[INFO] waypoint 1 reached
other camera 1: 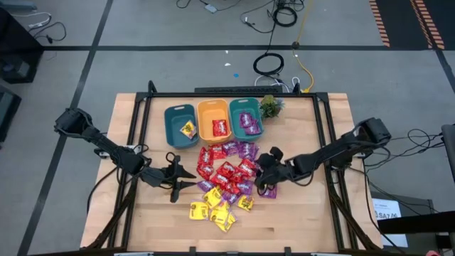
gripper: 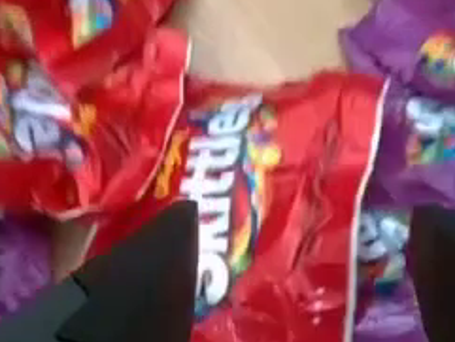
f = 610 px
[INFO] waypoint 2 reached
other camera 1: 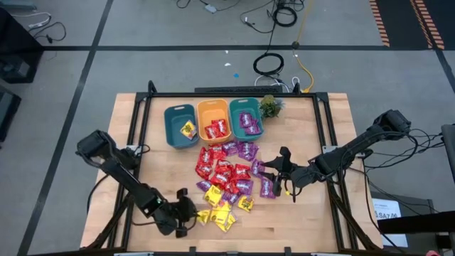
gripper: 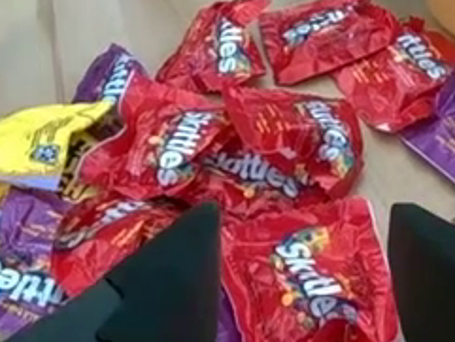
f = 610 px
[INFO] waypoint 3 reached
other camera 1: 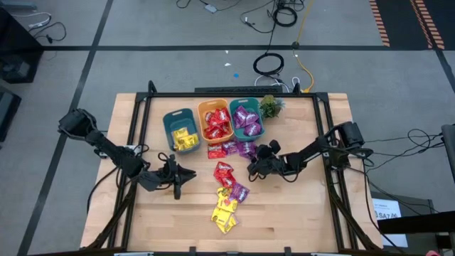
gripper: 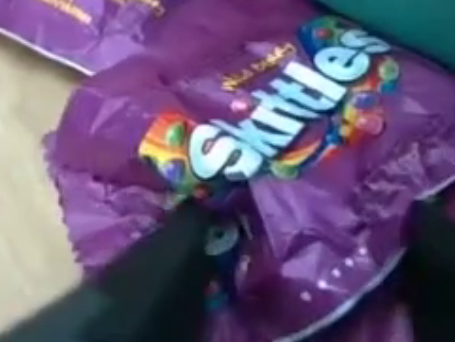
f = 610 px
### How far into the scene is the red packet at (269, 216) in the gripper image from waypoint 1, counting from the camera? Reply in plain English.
The camera is separated from the red packet at (269, 216) in the gripper image from waypoint 1 by 134 millimeters.

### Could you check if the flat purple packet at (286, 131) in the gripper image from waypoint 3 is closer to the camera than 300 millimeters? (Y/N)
Y

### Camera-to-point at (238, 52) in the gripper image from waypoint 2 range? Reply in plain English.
From where the picture was taken, the point at (238, 52) in the gripper image from waypoint 2 is about 346 millimeters away.

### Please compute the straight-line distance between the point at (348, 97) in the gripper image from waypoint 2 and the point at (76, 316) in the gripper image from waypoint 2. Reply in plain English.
Taking depth into account, the point at (348, 97) in the gripper image from waypoint 2 and the point at (76, 316) in the gripper image from waypoint 2 are 289 millimeters apart.

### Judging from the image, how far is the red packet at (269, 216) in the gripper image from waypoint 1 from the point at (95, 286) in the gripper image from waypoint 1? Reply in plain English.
The red packet at (269, 216) in the gripper image from waypoint 1 and the point at (95, 286) in the gripper image from waypoint 1 sit about 65 millimeters from each other.

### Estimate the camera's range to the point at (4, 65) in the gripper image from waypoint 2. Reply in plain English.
The z-distance from the camera to the point at (4, 65) in the gripper image from waypoint 2 is 396 millimeters.

